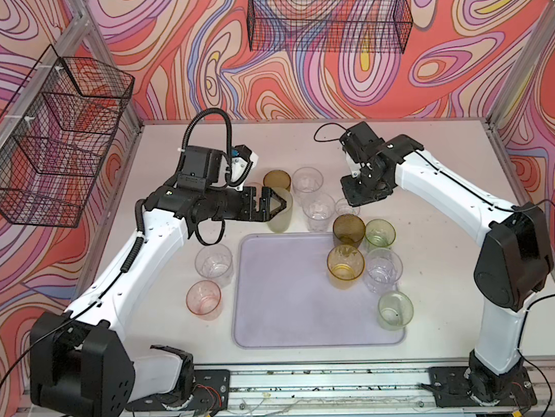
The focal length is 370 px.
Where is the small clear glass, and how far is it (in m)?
(360, 308), 0.859 m
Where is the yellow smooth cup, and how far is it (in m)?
(345, 263), 0.916 m
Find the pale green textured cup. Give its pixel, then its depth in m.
(395, 308), 0.847 m
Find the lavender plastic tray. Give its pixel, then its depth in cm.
(285, 295), 87.0 cm
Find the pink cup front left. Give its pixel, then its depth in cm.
(204, 298), 86.0 cm
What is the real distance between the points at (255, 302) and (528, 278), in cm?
56.9
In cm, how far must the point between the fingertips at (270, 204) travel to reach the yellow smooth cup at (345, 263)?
26.2
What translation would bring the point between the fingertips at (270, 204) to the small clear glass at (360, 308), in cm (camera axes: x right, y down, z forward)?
20.2, 24.6, 5.6
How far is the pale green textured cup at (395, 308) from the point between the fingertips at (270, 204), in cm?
37.2
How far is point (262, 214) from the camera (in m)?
0.700
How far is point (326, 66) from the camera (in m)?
1.117
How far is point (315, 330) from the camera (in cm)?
82.5
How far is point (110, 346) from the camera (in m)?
0.400
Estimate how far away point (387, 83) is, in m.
1.170
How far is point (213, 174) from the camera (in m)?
0.656
